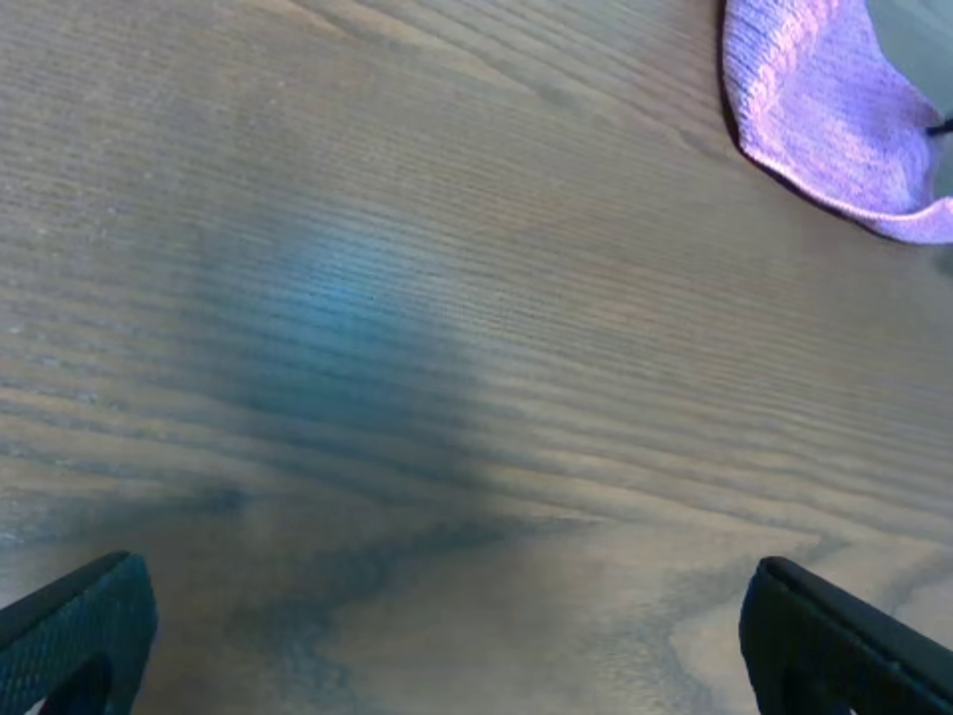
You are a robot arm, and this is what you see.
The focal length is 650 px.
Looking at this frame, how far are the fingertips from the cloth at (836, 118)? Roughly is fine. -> 38 centimetres
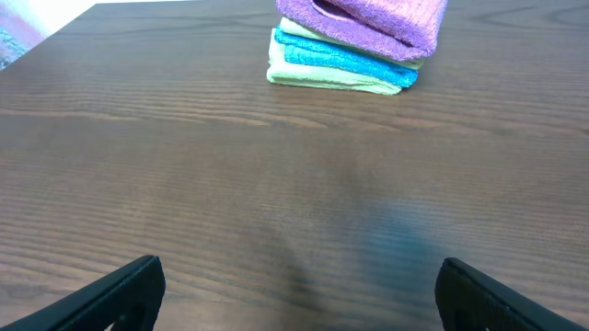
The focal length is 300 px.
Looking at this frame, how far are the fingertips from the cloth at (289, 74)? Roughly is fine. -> 28 centimetres
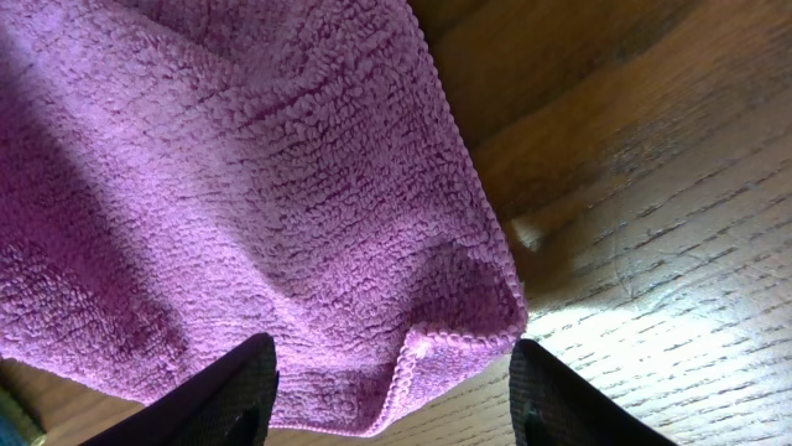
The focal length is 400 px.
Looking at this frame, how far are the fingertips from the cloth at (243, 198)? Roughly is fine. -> 5 centimetres
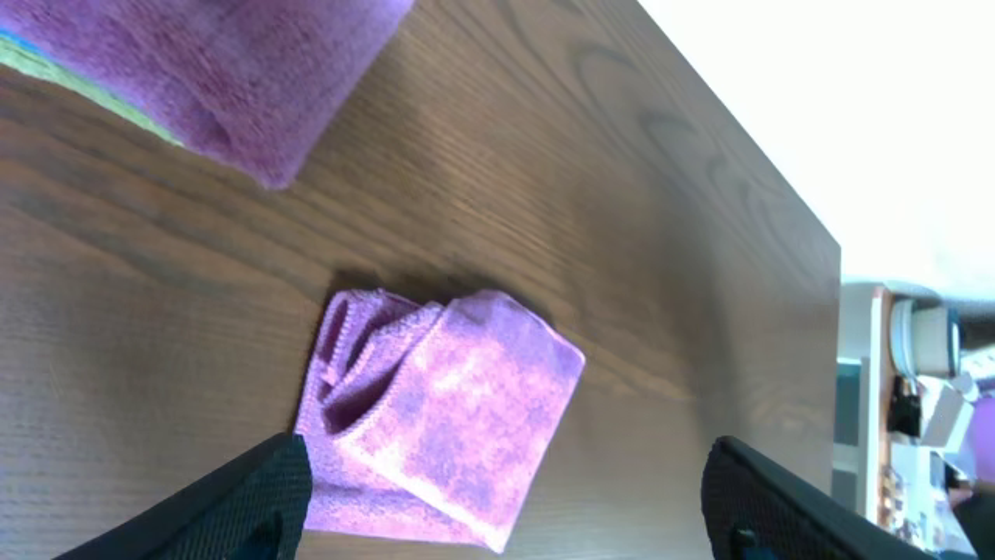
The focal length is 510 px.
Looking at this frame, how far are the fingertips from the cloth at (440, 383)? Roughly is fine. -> 16 centimetres
